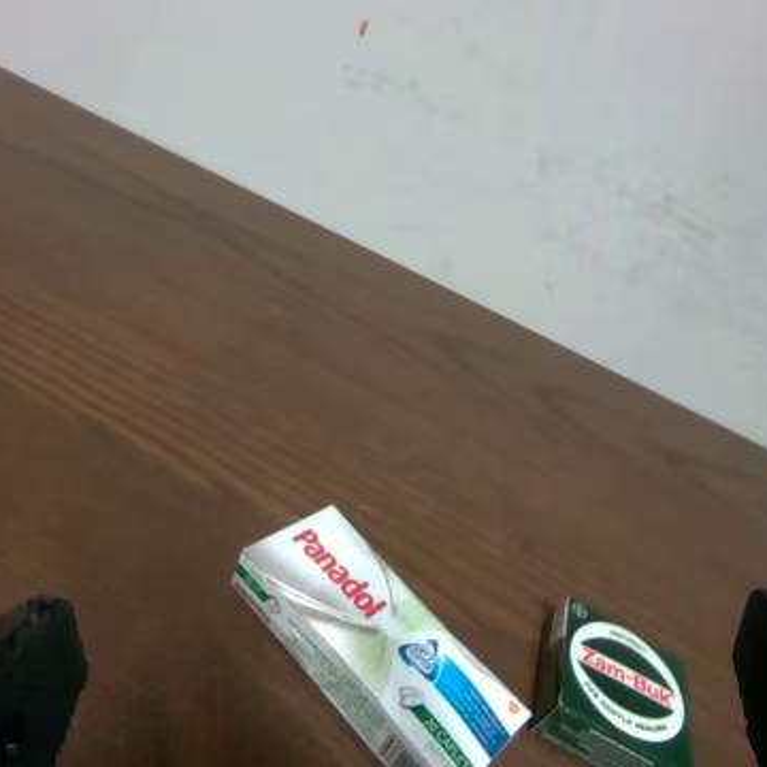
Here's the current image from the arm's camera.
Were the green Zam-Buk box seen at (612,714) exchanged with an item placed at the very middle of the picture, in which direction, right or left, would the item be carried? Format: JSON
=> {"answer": "right"}
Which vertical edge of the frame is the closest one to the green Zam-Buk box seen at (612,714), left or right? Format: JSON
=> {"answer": "right"}
